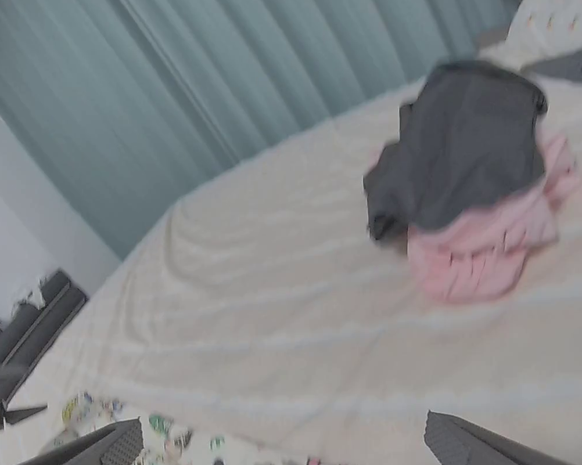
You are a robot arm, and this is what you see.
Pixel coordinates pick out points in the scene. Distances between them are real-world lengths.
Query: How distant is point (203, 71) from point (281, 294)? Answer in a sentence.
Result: The distance separating point (281, 294) and point (203, 71) is roughly 1.448 metres.
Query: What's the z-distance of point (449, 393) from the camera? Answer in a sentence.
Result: Along the camera's viewing axis, point (449, 393) is 0.180 metres out.
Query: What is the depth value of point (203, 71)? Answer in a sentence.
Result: The estimated depth of point (203, 71) from the camera is 1.428 metres.
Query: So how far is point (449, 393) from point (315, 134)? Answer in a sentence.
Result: Between point (449, 393) and point (315, 134), the distance is 1.001 metres.
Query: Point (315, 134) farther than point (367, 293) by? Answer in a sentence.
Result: The range offset of point (315, 134) beyond point (367, 293) is 0.758 metres.
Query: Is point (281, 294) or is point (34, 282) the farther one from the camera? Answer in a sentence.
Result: Of point (281, 294) and point (34, 282), the camera is farther from point (34, 282).
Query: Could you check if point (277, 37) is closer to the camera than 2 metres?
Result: yes
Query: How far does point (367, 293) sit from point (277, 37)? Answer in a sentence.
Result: Taking depth into account, point (277, 37) and point (367, 293) are 1.370 metres apart.
